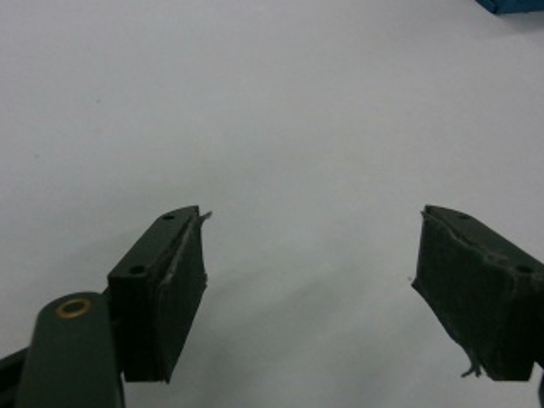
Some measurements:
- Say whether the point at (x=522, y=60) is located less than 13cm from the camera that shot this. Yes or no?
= no
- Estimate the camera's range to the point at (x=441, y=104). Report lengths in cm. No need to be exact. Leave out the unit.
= 21
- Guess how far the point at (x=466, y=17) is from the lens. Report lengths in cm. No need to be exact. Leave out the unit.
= 29
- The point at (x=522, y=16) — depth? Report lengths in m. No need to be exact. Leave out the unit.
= 0.31
